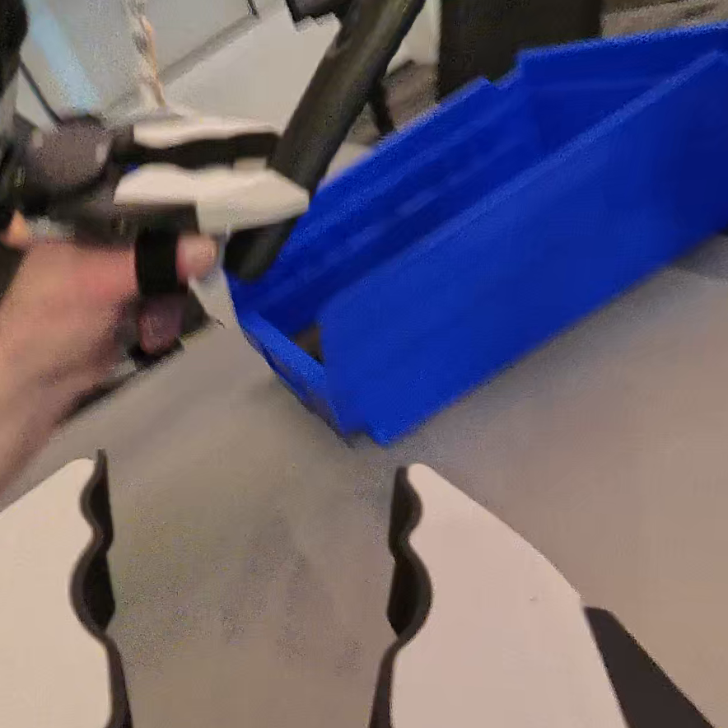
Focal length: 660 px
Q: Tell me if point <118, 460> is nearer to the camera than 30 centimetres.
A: no
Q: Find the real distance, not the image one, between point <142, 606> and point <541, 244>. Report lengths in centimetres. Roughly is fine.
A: 31 centimetres
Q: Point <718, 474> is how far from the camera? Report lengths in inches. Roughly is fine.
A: 12 inches
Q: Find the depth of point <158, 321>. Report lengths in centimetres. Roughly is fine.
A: 38 centimetres
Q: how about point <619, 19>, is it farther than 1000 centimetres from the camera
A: no
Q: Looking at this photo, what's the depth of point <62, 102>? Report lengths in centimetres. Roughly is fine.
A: 471 centimetres
